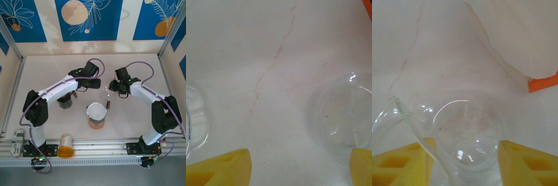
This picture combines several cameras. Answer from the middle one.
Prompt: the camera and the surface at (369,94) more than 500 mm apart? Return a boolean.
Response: false

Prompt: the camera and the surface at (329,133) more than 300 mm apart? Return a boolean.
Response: false

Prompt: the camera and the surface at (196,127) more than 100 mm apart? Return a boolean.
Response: true

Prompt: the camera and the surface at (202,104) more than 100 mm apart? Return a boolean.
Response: true

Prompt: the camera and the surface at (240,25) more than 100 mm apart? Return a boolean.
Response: true

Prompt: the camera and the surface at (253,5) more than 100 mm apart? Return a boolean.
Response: true

